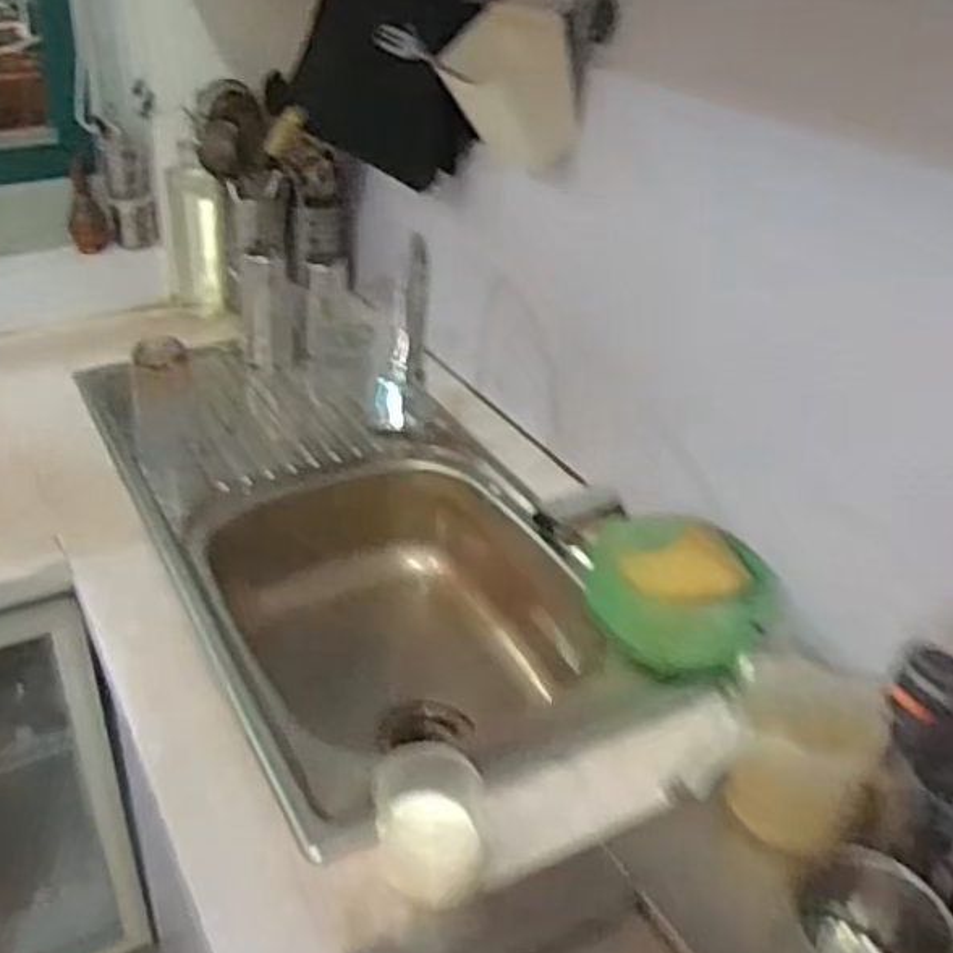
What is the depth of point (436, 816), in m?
0.642
